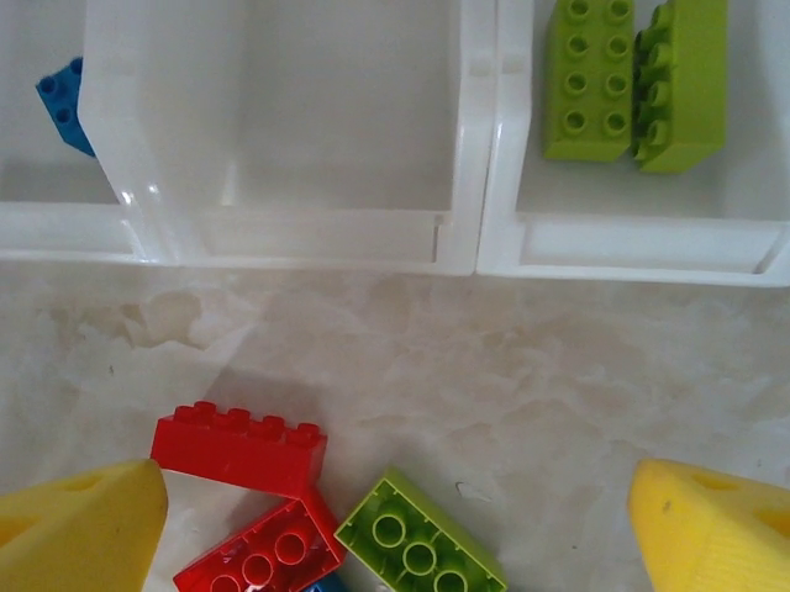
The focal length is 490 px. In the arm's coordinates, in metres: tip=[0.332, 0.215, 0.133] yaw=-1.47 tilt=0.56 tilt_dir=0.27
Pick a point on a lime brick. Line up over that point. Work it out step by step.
Lime brick: pixel (588, 110)
Going straight down, the gripper lands at: (424, 410)
Gap right in the picture ≈ 0.069 m
Gap up in the picture ≈ 0.123 m
Picture right, in the arm's axes = (cos(yaw), sin(yaw)) = (cos(-1.47), sin(-1.47)) = (0.101, -0.995)
Picture up, in the arm's axes = (-sin(yaw), cos(yaw)) = (0.995, 0.101)
Move = gap right · picture right + gap up · picture up = 0.069 · (0.101, -0.995) + 0.123 · (0.995, 0.101) = (0.129, -0.056) m
Target = tip + move = (0.332, 0.215) + (0.129, -0.056) = (0.461, 0.159) m
Distance to move = √(0.129² + (-0.056)²) = 0.141 m
Lined up before the move (within 0.02 m)? 0.141 ≥ 0.02, so no
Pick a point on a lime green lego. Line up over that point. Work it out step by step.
Lime green lego: pixel (681, 52)
Going straight down, the gripper lands at: (424, 410)
Gap right in the picture ≈ 0.103 m
Gap up in the picture ≈ 0.140 m
Picture right, in the arm's axes = (cos(yaw), sin(yaw)) = (cos(-1.47), sin(-1.47)) = (0.101, -0.995)
Picture up, in the arm's axes = (-sin(yaw), cos(yaw)) = (0.995, 0.101)
Move = gap right · picture right + gap up · picture up = 0.103 · (0.101, -0.995) + 0.140 · (0.995, 0.101) = (0.150, -0.088) m
Target = tip + move = (0.332, 0.215) + (0.150, -0.088) = (0.482, 0.127) m
Distance to move = √(0.150² + (-0.088)²) = 0.174 m
Lined up before the move (within 0.02 m)? 0.174 ≥ 0.02, so no
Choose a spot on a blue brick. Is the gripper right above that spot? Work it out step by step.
Blue brick: pixel (58, 89)
Going straight down, the gripper lands at: (424, 410)
Gap right in the picture ≈ -0.159 m
Gap up in the picture ≈ 0.142 m
Picture right, in the arm's axes = (cos(yaw), sin(yaw)) = (cos(-1.47), sin(-1.47)) = (0.101, -0.995)
Picture up, in the arm's axes = (-sin(yaw), cos(yaw)) = (0.995, 0.101)
Move = gap right · picture right + gap up · picture up = -0.159 · (0.101, -0.995) + 0.142 · (0.995, 0.101) = (0.125, 0.173) m
Target = tip + move = (0.332, 0.215) + (0.125, 0.173) = (0.457, 0.388) m
Distance to move = √(0.125² + 0.173²) = 0.213 m
Lined up (within 0.02 m)? 0.213 ≥ 0.02, so no
